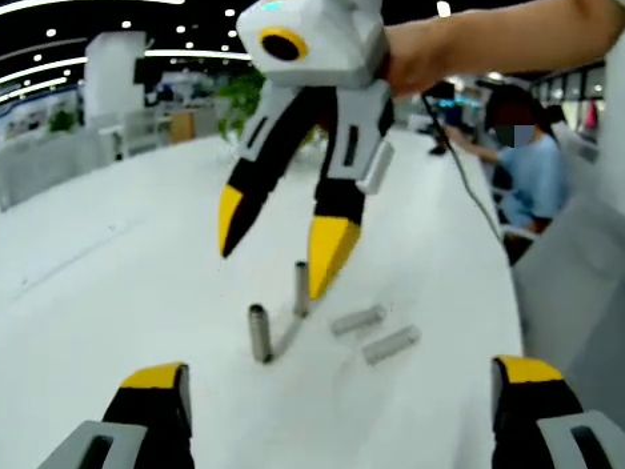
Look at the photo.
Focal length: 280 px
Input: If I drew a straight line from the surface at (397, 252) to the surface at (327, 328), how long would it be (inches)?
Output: 6.8 inches
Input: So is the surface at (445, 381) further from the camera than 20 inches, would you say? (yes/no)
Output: No
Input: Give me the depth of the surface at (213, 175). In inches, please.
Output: 26.1 inches
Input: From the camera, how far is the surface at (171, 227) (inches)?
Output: 16.5 inches
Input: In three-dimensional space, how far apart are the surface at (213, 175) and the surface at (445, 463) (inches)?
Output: 27.5 inches
